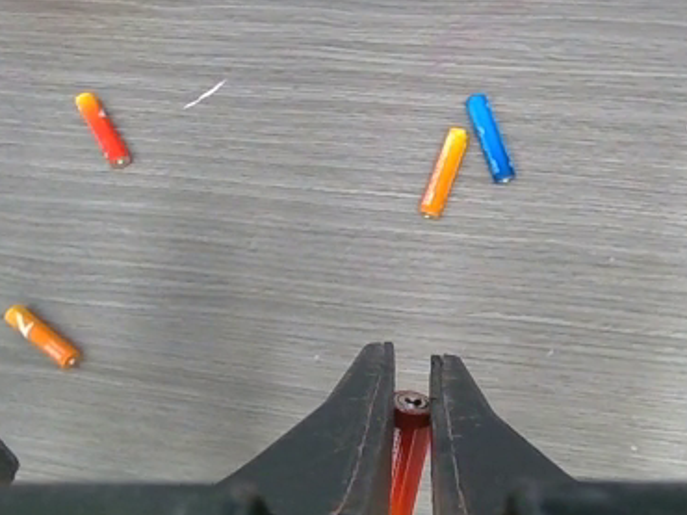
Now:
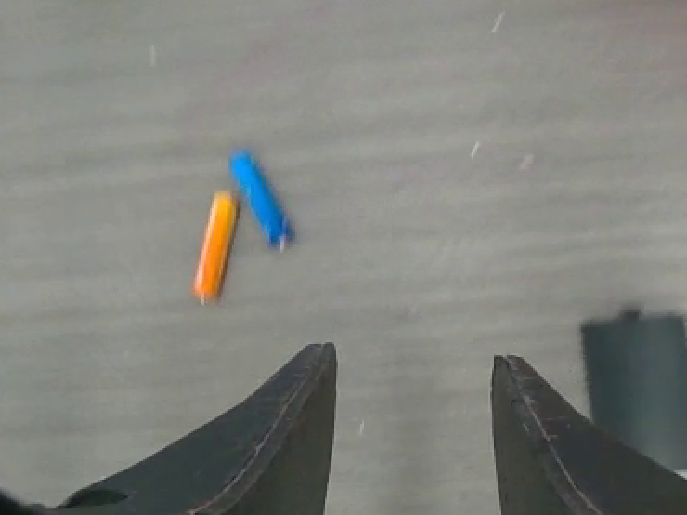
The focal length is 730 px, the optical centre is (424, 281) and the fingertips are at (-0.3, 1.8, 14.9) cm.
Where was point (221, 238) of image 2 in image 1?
[452, 166]
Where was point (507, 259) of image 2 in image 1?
out of view
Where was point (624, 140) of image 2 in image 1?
out of view
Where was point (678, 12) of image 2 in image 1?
out of view
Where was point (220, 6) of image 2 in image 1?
out of view
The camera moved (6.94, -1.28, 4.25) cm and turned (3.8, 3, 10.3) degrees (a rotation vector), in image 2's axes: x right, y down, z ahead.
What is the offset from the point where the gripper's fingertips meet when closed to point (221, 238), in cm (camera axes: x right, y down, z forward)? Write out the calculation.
Match in image 1: (452, 166)
Lens distortion: small
Corrected for the turn = (452, 166) rotated by (-3.8, -3, -10.3) degrees = (397, 215)
Parallax in x = 397 - 221 = 176 px
Pixels from centre = 397 - 424 = -27 px
Depth = (focal length * move right - pixels from centre * move ahead) / parallax = (730 * 6.94 - (-27) * 4.25) / 176 = (5066.2 - (-114.75)) / 176 = 5180.95 / 176 = 29.4 cm
Right of the camera = (x - centre x) * depth / focal length = (221 - 424) * 29.4 / 730 = -8.2 cm
Down from the camera = (y - centre y) * depth / focal length = (238 - 281) * 29.4 / 730 = -1.7 cm
Offset = (right, down, depth) - fingertips = (-8.2, -1.7, 29.4) - (-0.3, 1.8, 14.9) = (-7.9, -3.5, 14.5) cm
Would closing now pinch that exact spot? no
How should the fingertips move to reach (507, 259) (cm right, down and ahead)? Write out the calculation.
Match in image 1: out of view, so can't triangulate
Estimated depth ≈ 28.5 cm
Right of the camera = (x - centre x) * depth / focal length = (507 - 424) * 28.5 / 730 = 3.2 cm
Down from the camera = (y - centre y) * depth / focal length = (259 - 281) * 28.5 / 730 = -0.9 cm
Offset = (right, down, depth) - fingertips = (3.2, -0.9, 28.5) - (-0.3, 1.8, 14.9) = (3.5, -2.7, 13.6) cm
Would closing now pinch that exact spot? no
